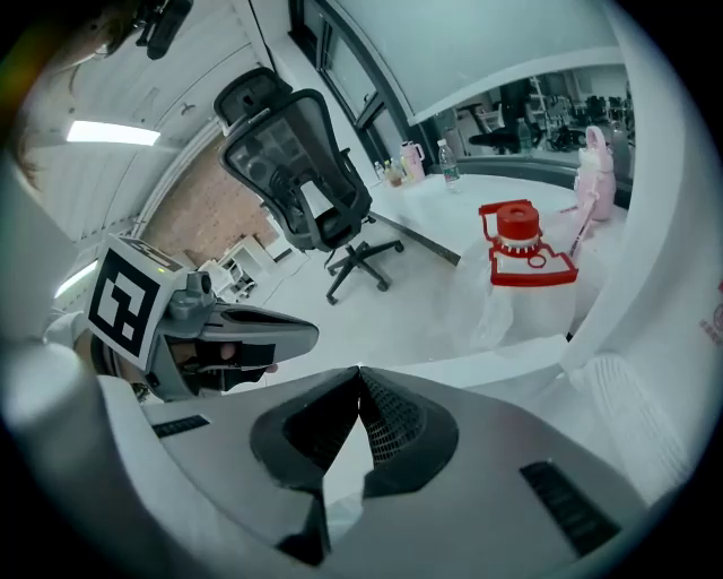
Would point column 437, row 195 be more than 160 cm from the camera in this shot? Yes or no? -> no
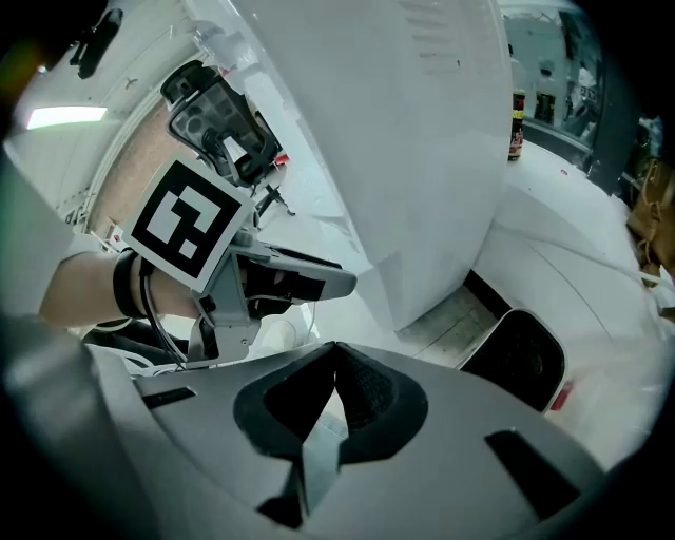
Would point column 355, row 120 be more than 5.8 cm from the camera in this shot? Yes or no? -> yes
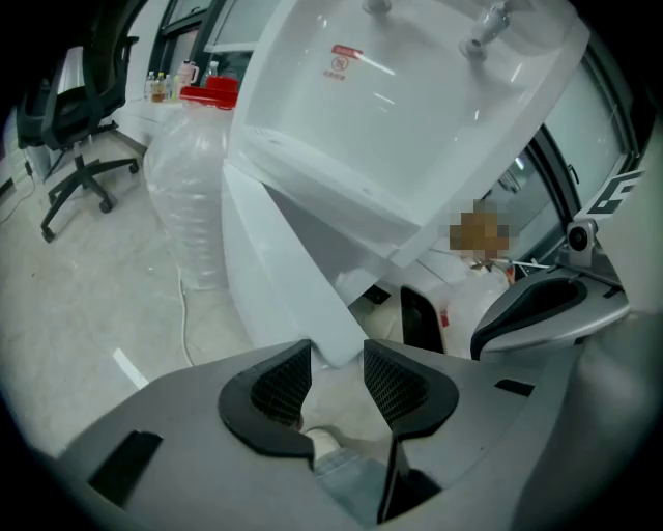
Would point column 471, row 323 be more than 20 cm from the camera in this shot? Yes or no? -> yes
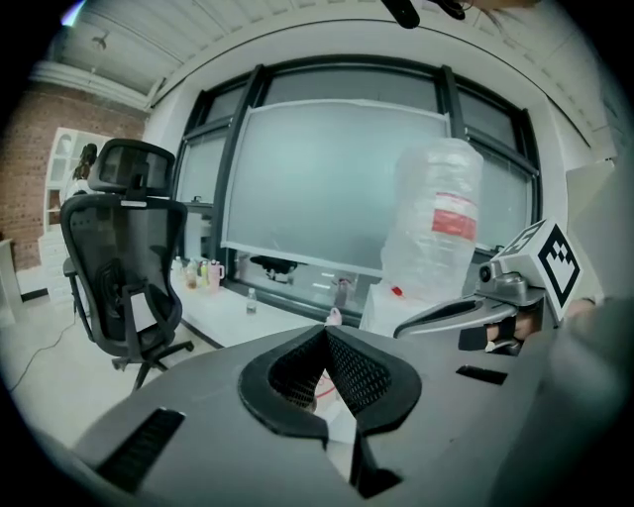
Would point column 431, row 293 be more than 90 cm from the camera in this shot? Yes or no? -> no
